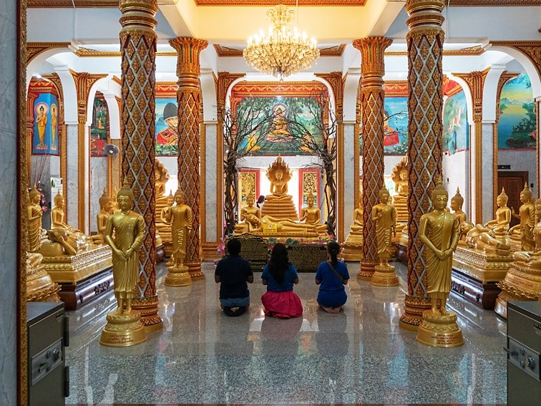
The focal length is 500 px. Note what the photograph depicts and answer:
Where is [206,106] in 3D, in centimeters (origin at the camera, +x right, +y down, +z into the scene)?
(-168, -254, 1330)

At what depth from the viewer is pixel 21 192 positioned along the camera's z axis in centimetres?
260

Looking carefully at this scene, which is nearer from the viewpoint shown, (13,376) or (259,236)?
(13,376)

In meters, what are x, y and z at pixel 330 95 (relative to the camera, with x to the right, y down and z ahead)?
(1.72, -3.06, 14.33)

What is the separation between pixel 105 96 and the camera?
655 inches

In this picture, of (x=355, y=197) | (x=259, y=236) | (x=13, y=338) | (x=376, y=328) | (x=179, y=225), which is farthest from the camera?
(x=355, y=197)

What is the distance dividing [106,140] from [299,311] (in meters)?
14.9

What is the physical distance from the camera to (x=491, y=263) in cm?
764

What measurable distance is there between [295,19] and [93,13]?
3.95 metres

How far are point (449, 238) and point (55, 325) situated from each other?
13.0 ft

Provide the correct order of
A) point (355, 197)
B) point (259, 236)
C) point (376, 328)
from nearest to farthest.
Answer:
point (376, 328) < point (259, 236) < point (355, 197)

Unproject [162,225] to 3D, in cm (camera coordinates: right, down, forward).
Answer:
(-295, 62, 1381)

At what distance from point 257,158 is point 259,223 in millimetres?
6855

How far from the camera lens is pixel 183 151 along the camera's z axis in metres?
9.74

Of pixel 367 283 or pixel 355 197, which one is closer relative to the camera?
pixel 367 283

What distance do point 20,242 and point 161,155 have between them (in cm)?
1691

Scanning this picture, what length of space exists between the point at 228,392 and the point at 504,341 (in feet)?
10.9

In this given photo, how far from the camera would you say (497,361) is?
499 cm

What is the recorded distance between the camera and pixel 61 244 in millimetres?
7978

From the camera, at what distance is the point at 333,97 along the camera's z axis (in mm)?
14153

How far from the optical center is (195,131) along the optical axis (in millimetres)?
9895

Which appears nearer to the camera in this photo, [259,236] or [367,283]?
[367,283]

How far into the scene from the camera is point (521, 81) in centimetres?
1624
